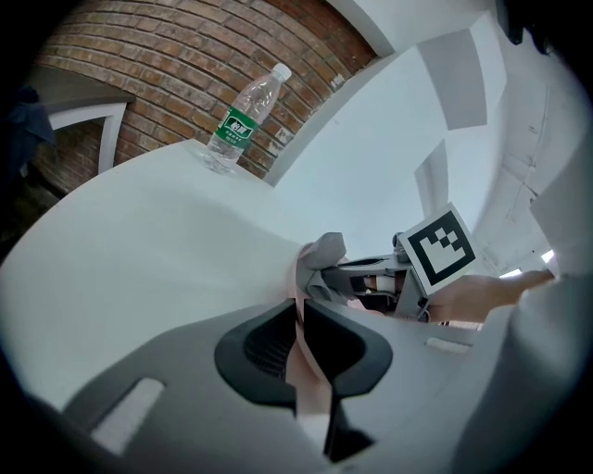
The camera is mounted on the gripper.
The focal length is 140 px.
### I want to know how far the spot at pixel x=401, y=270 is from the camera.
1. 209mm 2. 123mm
2.

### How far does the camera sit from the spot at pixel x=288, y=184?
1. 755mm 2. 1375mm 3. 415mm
3.

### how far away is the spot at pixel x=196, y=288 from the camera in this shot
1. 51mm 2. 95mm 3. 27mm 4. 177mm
2.

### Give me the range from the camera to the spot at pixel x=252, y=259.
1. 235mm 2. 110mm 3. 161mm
3.

